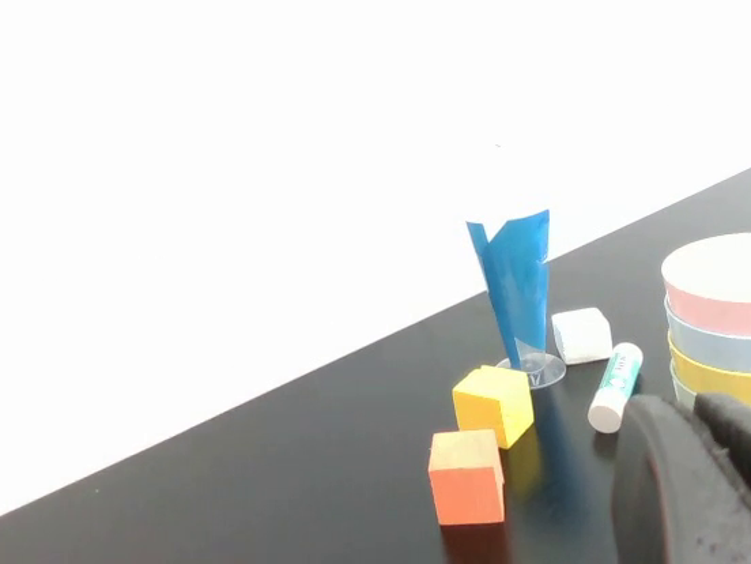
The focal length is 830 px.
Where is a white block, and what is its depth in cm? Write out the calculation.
Location: (584, 338)
Edges: (555, 340), (610, 331)
Apparent size = √((610 − 555)² + (340 − 331)²) = 56 px
Actual size ≈ 4.1 cm
Depth = focal length × actual size ÷ apparent size = 830 × 4.1 ÷ 56 = 60.8 cm
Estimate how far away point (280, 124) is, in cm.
65.4
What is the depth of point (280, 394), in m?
0.67
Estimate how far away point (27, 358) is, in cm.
56.8
